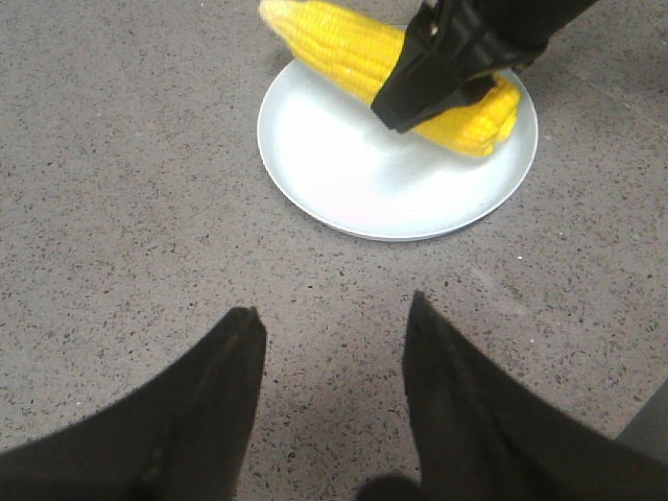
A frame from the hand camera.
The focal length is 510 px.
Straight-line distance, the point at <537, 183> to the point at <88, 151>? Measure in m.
0.311 metres

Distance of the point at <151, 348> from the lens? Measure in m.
0.291 metres

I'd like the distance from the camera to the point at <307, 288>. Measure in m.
0.303 metres

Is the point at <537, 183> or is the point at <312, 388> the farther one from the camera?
the point at <537, 183>

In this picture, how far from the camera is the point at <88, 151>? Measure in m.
0.370 metres

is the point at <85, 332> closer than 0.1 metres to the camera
no

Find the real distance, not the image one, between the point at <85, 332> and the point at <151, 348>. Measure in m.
0.043 metres

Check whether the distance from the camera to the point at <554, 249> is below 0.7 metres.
yes

